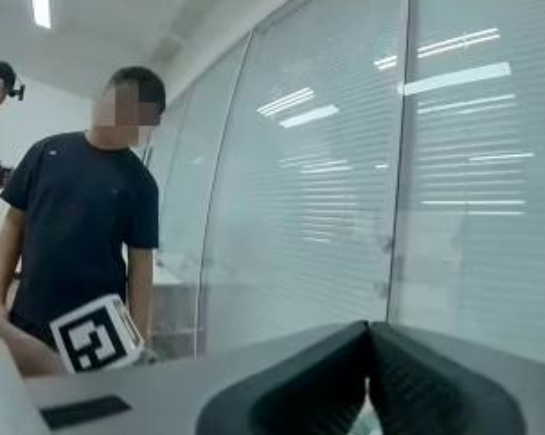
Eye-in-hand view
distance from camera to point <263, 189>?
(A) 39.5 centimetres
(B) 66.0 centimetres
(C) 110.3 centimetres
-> C
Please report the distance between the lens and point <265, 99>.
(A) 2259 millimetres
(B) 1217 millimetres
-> B
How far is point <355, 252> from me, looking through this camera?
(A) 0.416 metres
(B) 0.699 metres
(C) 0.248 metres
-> B
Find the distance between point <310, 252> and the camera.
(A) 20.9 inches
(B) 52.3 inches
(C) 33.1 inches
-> C
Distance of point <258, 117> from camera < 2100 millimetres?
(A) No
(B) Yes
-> B
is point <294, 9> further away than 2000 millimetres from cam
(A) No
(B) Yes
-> A
